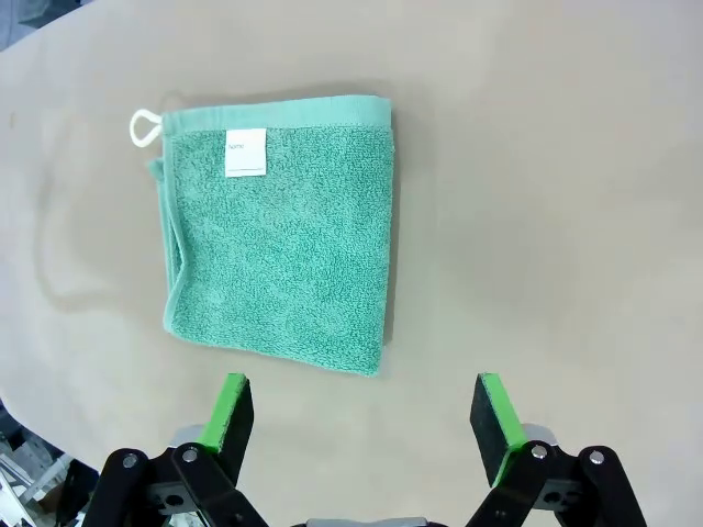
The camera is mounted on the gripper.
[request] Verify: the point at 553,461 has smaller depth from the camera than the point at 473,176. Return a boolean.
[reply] true
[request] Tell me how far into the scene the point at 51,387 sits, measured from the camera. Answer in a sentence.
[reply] From the lens, the point at 51,387 is about 43.8 cm away.
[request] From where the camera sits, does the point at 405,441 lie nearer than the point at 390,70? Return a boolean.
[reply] false
